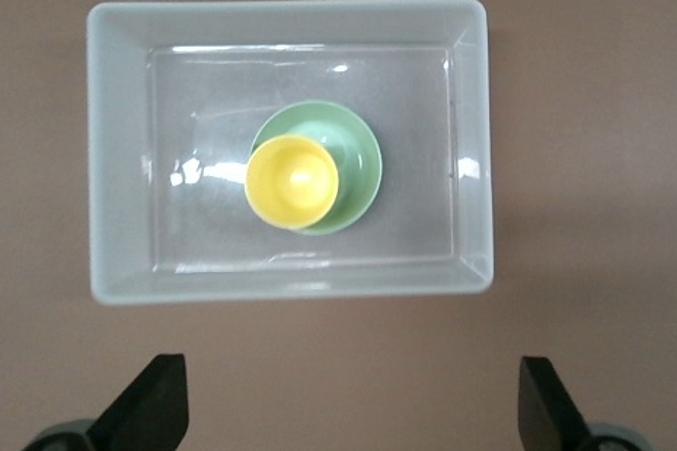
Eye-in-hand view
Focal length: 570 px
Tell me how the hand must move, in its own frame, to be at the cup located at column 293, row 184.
7.2 centimeters to the left / 2.9 centimeters up / 32.1 centimeters forward
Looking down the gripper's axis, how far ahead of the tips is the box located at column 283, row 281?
roughly 32.9 centimeters
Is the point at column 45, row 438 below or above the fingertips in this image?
below
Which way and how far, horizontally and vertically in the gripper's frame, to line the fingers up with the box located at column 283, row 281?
8.3 centimeters to the left / 5.8 centimeters down
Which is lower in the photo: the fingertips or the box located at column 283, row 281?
the fingertips
